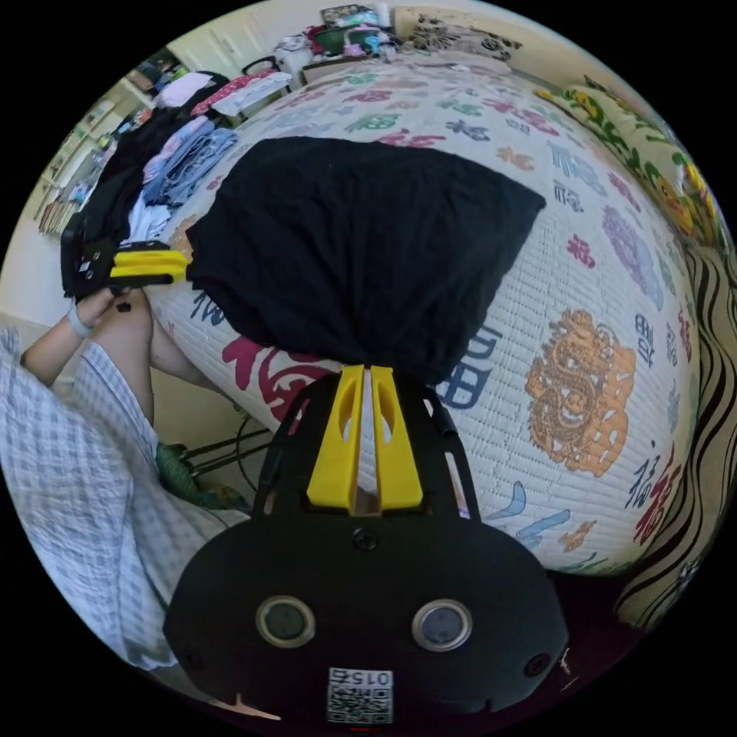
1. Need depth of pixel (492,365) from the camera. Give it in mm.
169
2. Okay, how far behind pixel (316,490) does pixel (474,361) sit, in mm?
112
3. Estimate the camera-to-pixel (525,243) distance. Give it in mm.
171
